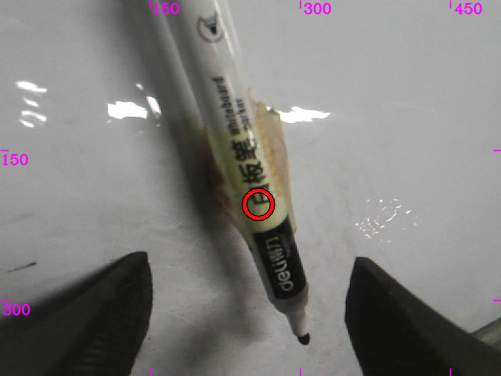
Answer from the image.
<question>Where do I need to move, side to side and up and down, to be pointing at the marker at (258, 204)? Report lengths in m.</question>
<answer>Right by 0.003 m; up by 0.025 m.</answer>
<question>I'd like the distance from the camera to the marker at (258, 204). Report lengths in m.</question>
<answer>0.109 m.</answer>
